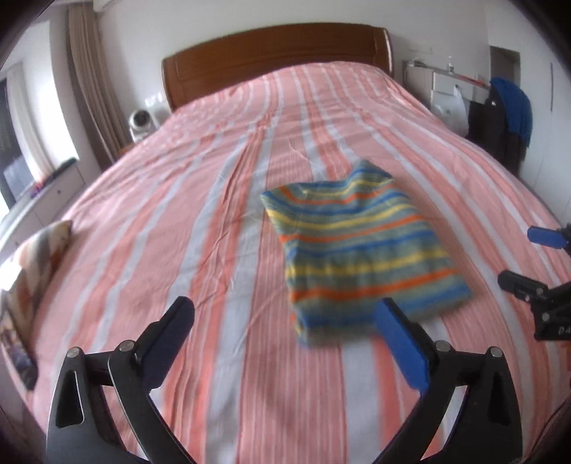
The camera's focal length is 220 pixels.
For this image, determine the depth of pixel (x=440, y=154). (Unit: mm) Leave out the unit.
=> 405
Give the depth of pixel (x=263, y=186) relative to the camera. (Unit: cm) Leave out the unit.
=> 36.8
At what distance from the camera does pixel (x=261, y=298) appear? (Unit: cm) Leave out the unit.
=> 21.4
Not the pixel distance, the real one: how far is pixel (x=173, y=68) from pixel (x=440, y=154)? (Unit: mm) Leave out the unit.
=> 1895
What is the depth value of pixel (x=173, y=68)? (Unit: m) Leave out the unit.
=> 1.221
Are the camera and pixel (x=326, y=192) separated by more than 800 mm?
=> No
